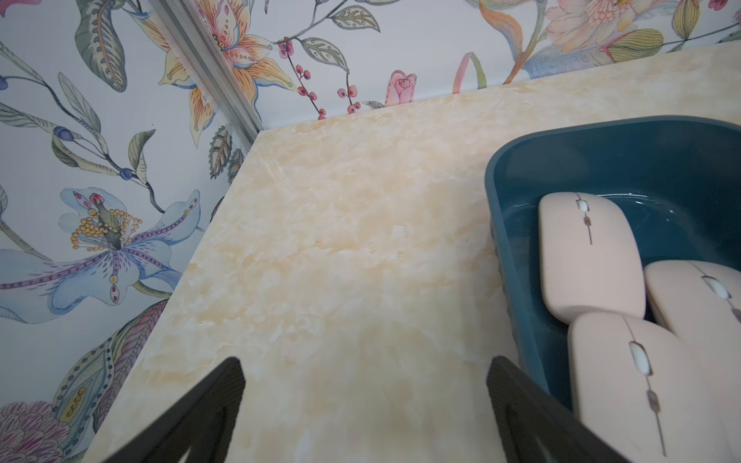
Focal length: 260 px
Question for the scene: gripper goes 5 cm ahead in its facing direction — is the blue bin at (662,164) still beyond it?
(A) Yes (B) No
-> A
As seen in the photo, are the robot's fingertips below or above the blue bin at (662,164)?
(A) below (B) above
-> A
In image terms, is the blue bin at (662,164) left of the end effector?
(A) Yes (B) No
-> B
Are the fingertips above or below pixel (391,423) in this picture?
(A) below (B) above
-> B
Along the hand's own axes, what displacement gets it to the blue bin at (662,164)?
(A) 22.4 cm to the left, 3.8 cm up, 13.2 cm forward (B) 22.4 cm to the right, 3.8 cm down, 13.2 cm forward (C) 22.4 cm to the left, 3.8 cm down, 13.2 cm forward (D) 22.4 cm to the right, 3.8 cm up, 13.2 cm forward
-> D
